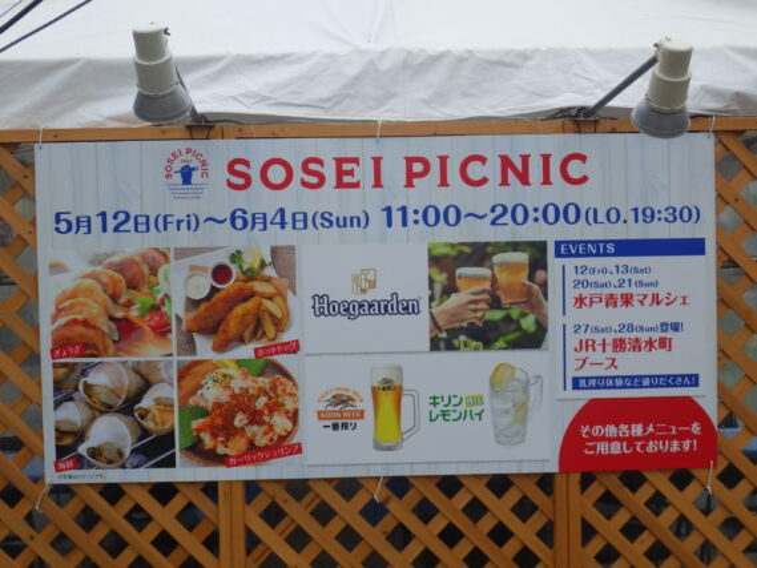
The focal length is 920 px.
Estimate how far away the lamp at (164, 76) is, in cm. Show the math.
Opposite edges: (165, 27), (165, 124)
True size ≈ 21.0 cm
Size in pixels = 124 − 27 = 97 px
Depth = focal length × true size / size in pixels = 920 × 21.0 / 97 = 199.2 cm
